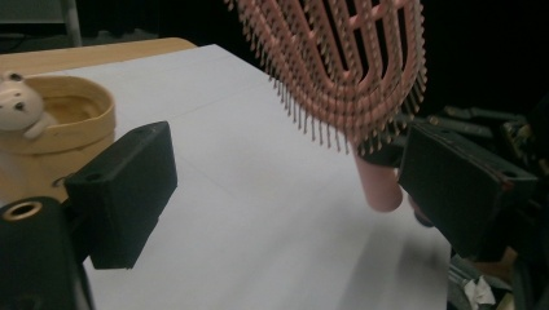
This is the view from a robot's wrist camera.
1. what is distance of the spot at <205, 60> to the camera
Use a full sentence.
From where the picture was taken, the spot at <205, 60> is about 50.3 centimeters away.
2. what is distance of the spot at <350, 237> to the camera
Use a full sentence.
From where the picture was taken, the spot at <350, 237> is about 28.2 centimeters away.
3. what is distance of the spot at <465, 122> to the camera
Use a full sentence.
From where the picture was taken, the spot at <465, 122> is about 19.5 centimeters away.
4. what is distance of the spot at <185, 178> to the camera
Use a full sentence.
From where the picture was taken, the spot at <185, 178> is about 27.8 centimeters away.
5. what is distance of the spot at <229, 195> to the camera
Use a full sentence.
From where the picture was taken, the spot at <229, 195> is about 27.8 centimeters away.
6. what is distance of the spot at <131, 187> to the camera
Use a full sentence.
From where the picture was taken, the spot at <131, 187> is about 6.9 centimeters away.
